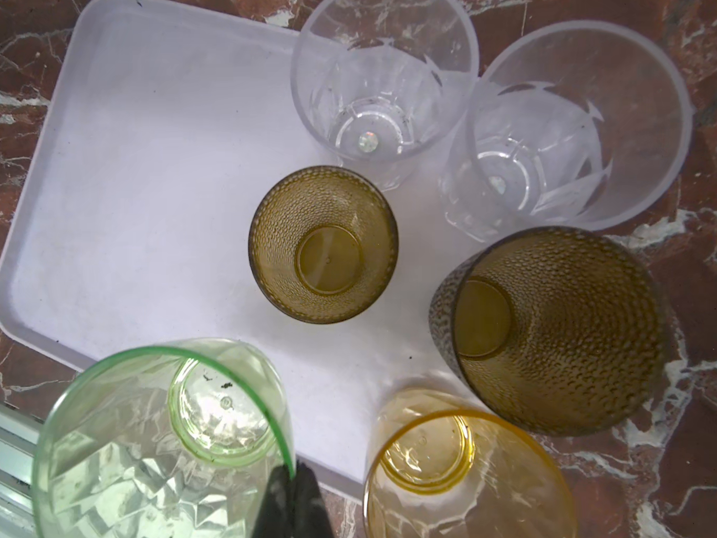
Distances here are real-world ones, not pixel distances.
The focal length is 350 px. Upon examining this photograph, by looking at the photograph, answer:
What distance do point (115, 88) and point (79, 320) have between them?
0.178 meters

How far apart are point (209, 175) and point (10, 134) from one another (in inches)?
7.36

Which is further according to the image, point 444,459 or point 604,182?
point 444,459

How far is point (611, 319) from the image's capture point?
0.594 ft

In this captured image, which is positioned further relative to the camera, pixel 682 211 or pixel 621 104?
pixel 682 211

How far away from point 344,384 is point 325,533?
181 mm

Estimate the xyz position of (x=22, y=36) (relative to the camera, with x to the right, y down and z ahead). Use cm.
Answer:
(-28.9, -19.0, 26.0)

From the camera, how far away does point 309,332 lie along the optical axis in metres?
0.250

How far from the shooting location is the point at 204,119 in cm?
25.8

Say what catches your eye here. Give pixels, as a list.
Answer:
- light green glass [146, 465]

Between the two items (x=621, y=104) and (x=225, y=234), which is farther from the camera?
(x=225, y=234)

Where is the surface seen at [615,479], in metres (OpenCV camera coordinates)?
(0.155, 0.123, 0.254)

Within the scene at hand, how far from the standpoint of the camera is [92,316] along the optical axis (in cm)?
24.2

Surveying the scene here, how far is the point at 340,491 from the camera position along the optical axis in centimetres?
23.2

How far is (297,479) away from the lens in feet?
0.272

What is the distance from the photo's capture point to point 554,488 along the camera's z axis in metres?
0.160

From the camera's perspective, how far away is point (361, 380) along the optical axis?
0.248 metres

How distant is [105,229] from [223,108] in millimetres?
128
